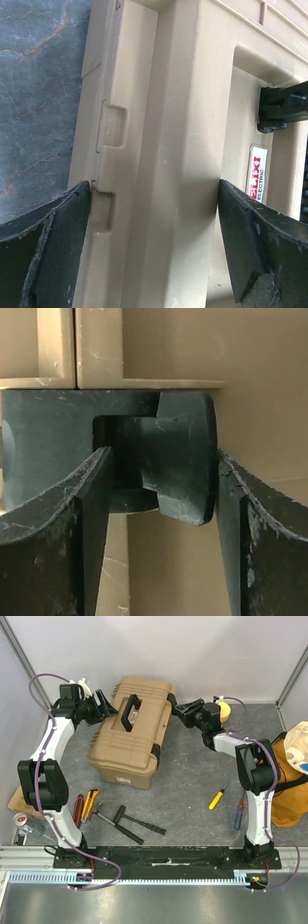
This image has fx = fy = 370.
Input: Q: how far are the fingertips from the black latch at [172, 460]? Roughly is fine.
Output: The gap from the gripper tips to the black latch at [172, 460] is around 1 centimeter.
